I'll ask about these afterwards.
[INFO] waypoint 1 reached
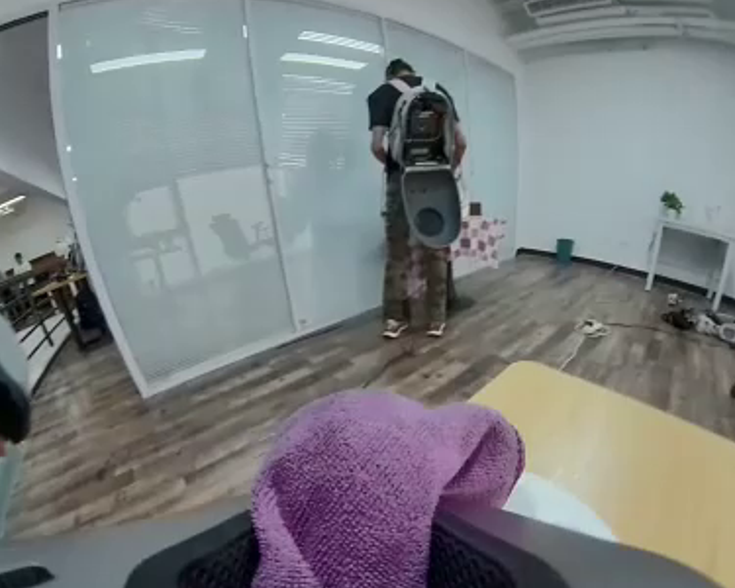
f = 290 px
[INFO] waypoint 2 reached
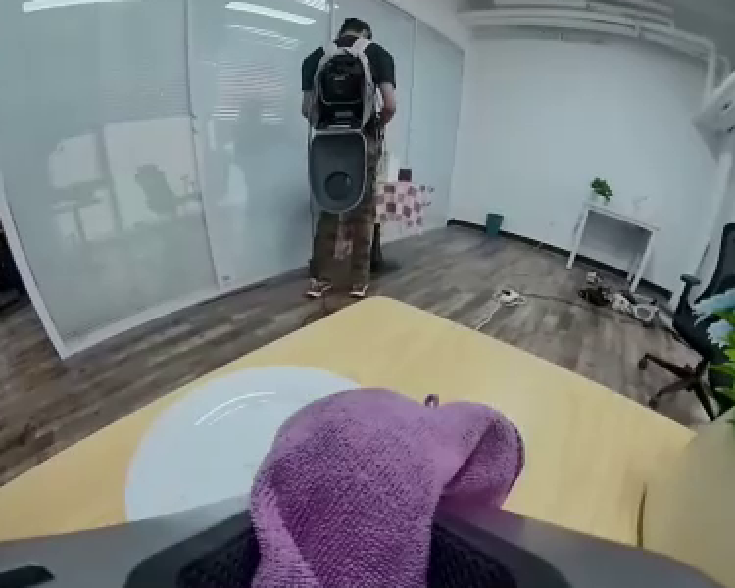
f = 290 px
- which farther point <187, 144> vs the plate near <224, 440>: point <187, 144>
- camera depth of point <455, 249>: 11 feet
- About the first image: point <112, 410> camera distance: 4 feet
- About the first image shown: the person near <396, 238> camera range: 6 feet
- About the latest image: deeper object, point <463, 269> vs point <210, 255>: point <463, 269>
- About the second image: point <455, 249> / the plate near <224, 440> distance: 11 feet
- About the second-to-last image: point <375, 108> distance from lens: 5 feet
